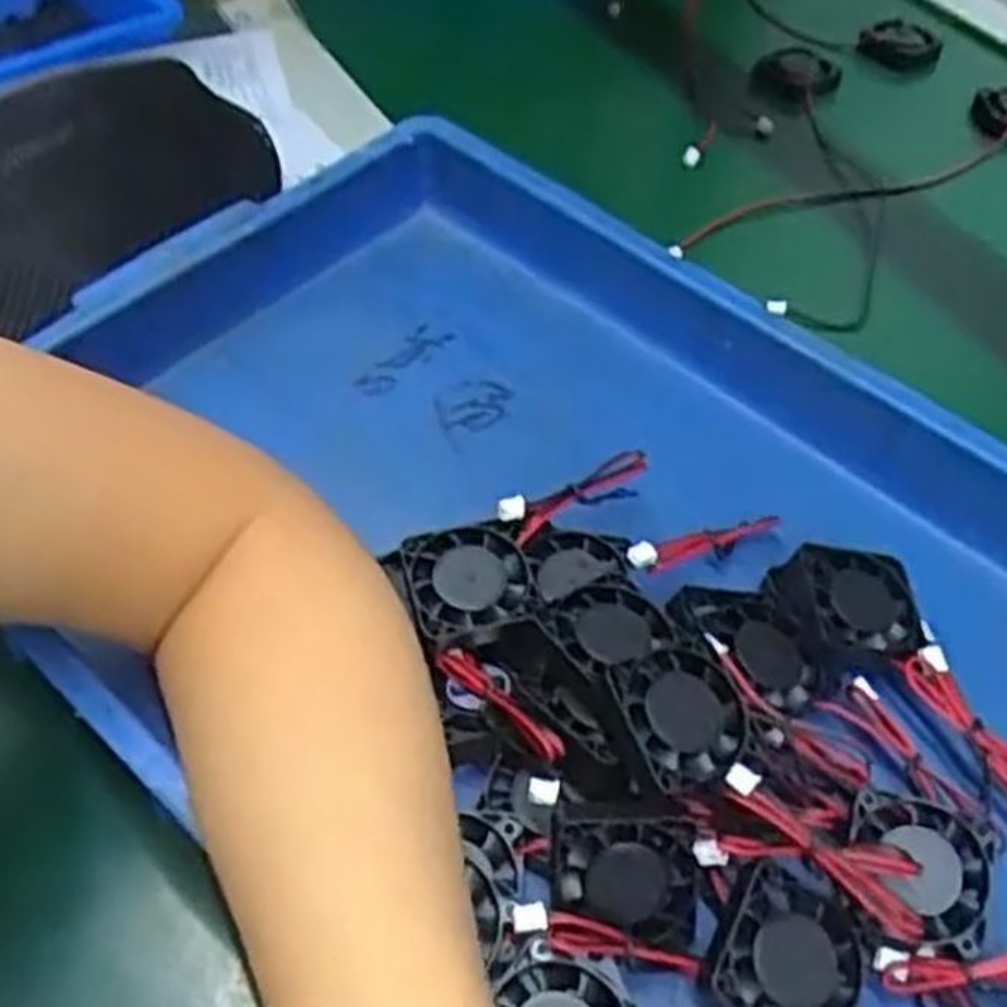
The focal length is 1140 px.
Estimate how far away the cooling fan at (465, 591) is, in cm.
37.9
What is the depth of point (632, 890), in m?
0.31
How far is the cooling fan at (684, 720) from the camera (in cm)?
33.4
